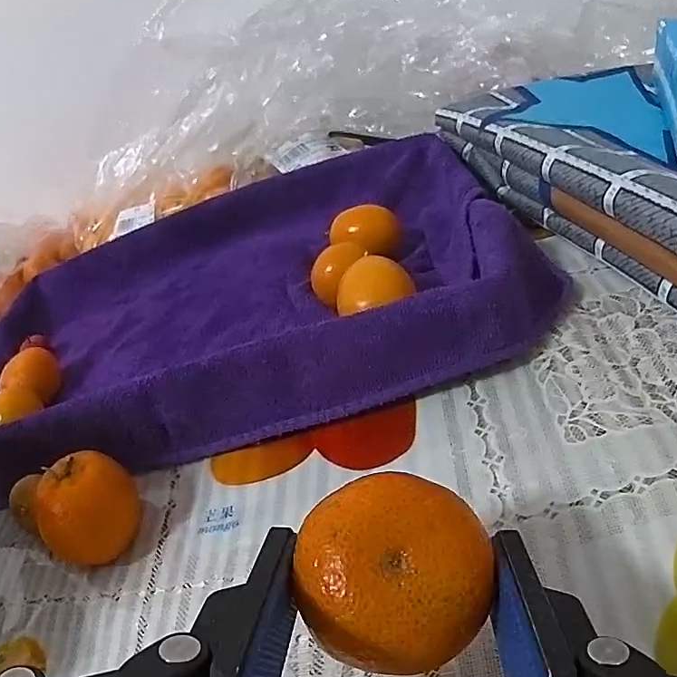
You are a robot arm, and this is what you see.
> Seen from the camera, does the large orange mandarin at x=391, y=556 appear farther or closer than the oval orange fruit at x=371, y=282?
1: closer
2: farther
1
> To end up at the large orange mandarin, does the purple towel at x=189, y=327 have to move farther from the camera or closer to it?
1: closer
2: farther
1
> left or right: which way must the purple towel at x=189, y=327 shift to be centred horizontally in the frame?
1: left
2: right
2
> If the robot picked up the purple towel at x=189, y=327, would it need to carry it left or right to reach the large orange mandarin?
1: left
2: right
2
